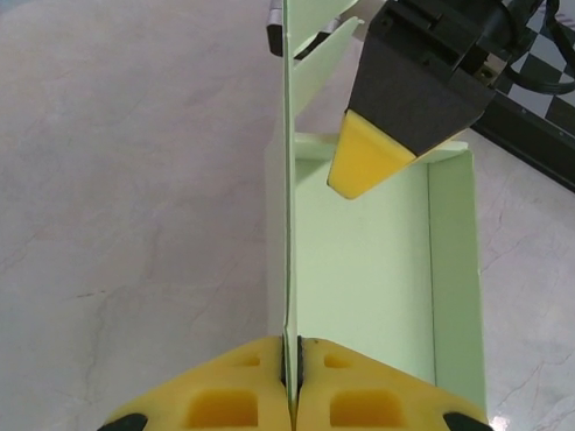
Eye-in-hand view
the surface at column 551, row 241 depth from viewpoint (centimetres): 41.1
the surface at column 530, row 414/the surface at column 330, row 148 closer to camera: surface at column 330, row 148
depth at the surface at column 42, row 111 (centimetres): 36.8
